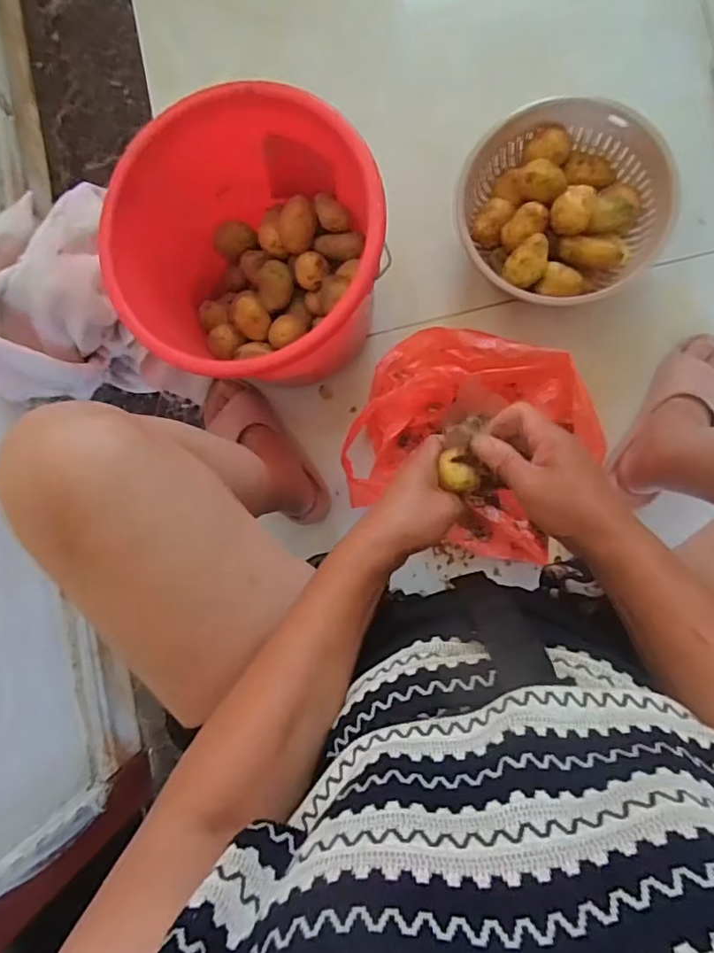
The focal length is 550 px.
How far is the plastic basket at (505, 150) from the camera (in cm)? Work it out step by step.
Endpoints: (454, 201), (679, 201)
Real size ~ 28.2 cm
Size in the image = 679 - 454 = 225 px
Distance = focal length * real size / size in the image = 550 * 28.2 / 225 = 68.9 cm
